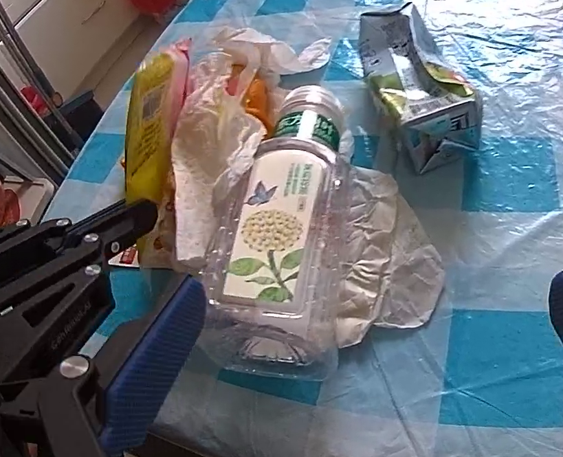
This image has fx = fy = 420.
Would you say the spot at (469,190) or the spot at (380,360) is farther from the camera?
the spot at (469,190)

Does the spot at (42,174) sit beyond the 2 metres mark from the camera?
no

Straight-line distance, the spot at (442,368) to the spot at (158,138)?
0.179 metres

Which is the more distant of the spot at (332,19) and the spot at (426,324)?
the spot at (332,19)

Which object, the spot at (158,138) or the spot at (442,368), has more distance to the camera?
the spot at (158,138)

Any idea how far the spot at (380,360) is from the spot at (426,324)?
0.027 metres

